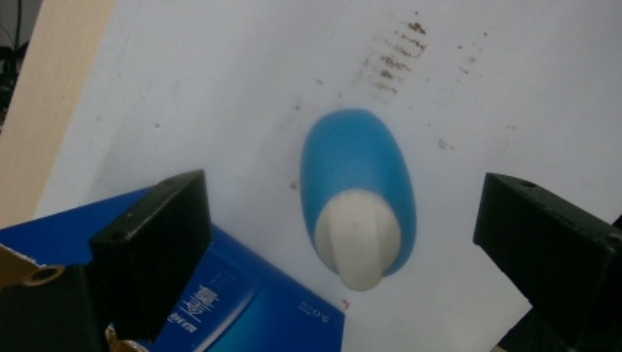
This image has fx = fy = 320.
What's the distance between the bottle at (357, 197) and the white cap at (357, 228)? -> 1.5 cm
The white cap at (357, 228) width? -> 3.3 cm
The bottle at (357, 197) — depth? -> 12.5 cm
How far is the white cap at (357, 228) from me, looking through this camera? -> 11.4 cm
